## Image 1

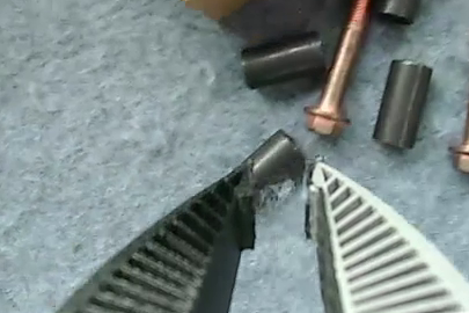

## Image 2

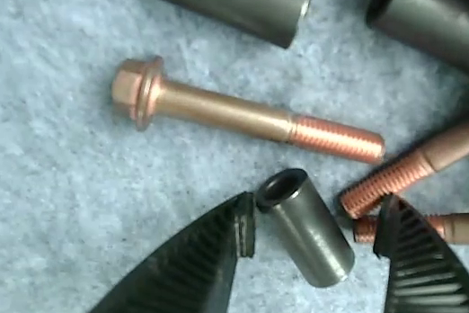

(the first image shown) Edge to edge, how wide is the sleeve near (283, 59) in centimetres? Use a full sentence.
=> The estimated width of the sleeve near (283, 59) is 1.8 centimeters.
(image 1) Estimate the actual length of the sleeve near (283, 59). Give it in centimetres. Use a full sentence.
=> The real-world length of the sleeve near (283, 59) comes to approximately 3.4 centimeters.
